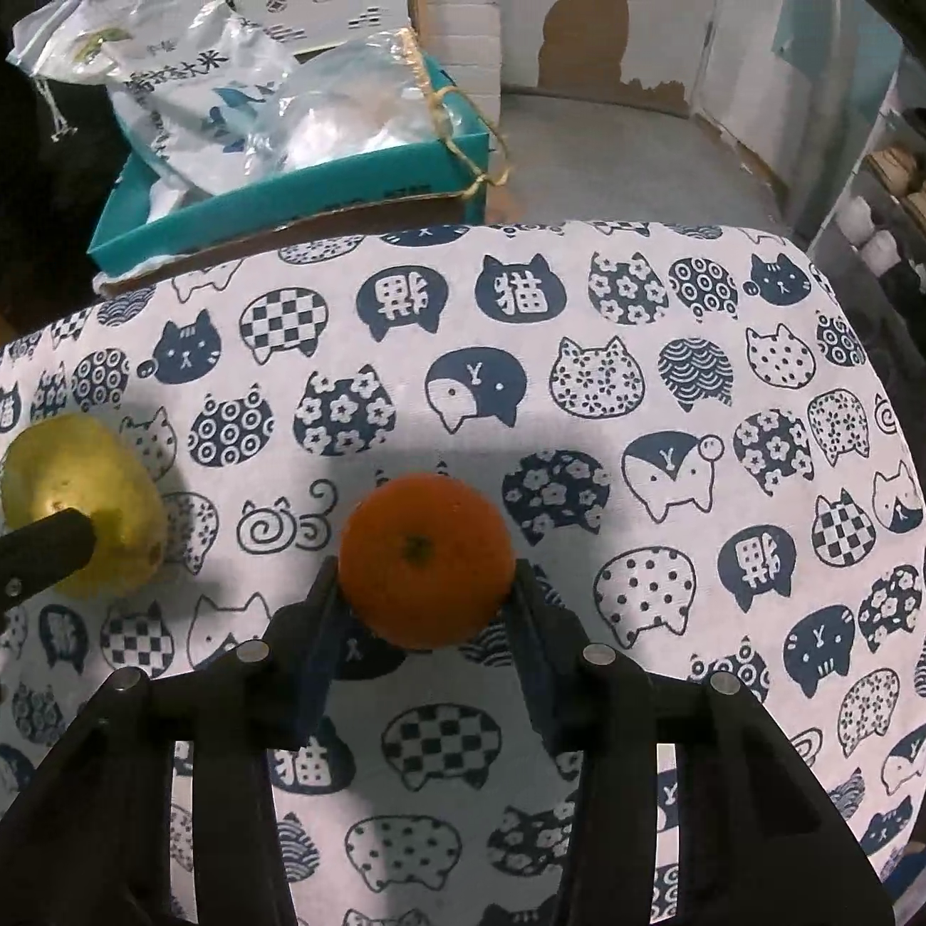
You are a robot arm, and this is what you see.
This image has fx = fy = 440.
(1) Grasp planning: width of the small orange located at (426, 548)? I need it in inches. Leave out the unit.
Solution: 1.6
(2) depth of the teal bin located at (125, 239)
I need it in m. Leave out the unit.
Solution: 0.263
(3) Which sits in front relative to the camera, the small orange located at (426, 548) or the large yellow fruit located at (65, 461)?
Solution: small orange
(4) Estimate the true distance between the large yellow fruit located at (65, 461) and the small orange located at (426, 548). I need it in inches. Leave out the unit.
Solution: 5.0
